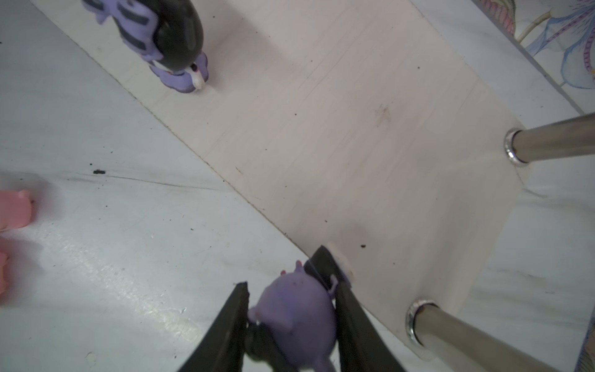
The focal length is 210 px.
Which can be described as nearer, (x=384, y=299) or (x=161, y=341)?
(x=384, y=299)

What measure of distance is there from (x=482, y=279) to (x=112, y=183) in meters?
0.39

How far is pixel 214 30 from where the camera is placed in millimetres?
137

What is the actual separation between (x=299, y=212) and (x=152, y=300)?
0.477 ft

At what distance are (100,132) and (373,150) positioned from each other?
0.732 feet

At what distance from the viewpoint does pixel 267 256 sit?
0.19 metres

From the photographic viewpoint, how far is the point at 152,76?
0.417 ft

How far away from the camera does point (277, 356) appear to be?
0.07 metres

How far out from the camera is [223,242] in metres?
0.19

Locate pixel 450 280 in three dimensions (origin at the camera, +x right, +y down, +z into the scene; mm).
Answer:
(118, 72, 152)

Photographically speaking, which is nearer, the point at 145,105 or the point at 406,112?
the point at 145,105

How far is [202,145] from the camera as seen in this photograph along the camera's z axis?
0.13m

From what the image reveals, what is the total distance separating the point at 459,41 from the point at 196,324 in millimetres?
412

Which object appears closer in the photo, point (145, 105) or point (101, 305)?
point (145, 105)

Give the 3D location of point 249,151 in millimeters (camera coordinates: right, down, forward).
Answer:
(-26, -14, 134)

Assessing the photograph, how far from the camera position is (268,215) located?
5.21 inches

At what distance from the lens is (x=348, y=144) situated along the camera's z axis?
147 millimetres
